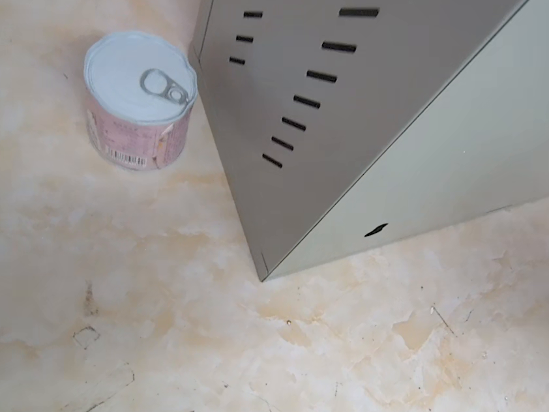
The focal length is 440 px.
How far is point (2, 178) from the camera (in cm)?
30.4
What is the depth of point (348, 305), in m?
0.38
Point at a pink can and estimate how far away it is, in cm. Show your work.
Pixel: (141, 77)
Opposite edges: (87, 101), (193, 101)
Apparent span = 193 - 87 = 106 px
Real span: about 6.9 cm
Depth = focal length * real span / apparent span = 440 * 6.9 / 106 = 28.6 cm
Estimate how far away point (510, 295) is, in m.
0.46
